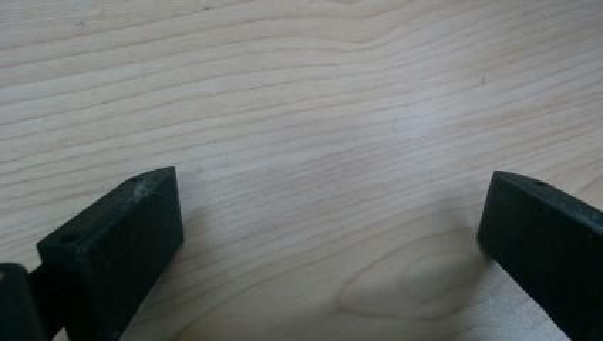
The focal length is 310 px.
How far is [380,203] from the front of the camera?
10.2 cm

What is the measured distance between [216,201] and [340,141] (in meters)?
0.048

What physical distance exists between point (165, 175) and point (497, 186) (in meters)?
0.084

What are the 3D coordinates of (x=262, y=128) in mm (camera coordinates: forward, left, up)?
(114, 14, 16)

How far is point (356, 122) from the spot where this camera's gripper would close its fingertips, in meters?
0.028

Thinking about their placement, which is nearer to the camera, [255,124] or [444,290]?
[444,290]

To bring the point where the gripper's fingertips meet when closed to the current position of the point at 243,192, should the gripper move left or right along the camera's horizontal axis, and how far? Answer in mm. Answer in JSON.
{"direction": "left", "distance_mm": 29}

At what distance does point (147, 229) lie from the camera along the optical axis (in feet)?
0.234

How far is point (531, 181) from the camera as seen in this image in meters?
0.072

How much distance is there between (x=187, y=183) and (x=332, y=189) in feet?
0.161

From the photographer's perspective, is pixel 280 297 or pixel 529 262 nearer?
pixel 529 262

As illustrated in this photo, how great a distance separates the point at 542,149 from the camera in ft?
0.364

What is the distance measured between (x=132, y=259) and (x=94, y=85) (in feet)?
0.290

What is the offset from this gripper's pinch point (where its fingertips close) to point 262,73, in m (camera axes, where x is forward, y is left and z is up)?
(0.011, 0.025, 0.047)

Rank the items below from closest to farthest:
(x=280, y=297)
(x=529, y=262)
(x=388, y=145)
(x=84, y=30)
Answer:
(x=529, y=262), (x=280, y=297), (x=388, y=145), (x=84, y=30)

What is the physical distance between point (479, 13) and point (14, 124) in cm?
19.7

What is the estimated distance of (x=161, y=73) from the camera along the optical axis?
124 mm

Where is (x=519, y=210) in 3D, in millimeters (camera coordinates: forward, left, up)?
(70, -50, -9)

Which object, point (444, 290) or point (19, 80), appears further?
point (19, 80)

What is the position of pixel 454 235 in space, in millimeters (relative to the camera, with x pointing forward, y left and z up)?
(98, -49, -20)

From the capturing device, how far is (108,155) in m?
0.109

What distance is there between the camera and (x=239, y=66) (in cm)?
12.6

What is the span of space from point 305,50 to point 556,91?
102mm

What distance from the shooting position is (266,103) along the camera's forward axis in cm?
11.8

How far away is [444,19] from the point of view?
0.138 meters

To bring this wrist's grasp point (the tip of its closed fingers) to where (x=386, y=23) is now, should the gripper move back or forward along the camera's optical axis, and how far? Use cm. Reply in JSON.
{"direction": "forward", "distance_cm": 2.3}

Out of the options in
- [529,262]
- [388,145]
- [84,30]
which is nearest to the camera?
[529,262]
